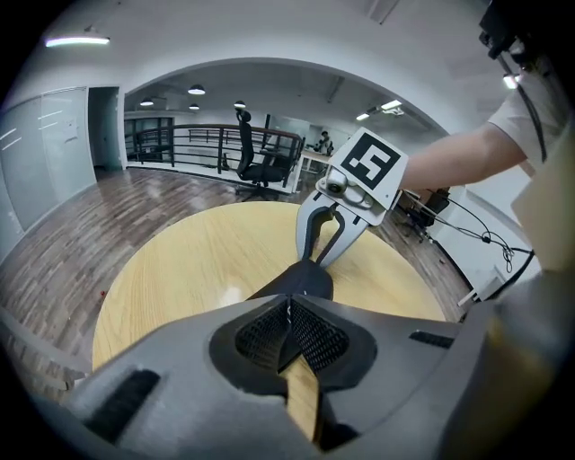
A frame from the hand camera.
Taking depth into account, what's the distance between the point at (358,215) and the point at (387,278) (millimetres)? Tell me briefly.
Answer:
Close to 176mm.
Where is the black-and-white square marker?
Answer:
It is on the white gripper held by the person's hand.
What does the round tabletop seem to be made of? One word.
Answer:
Wood
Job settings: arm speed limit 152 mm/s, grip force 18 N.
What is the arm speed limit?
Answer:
152 mm/s
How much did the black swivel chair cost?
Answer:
Can't tell from the photo.
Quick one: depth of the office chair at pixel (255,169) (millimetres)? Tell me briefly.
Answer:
1576mm from the camera.
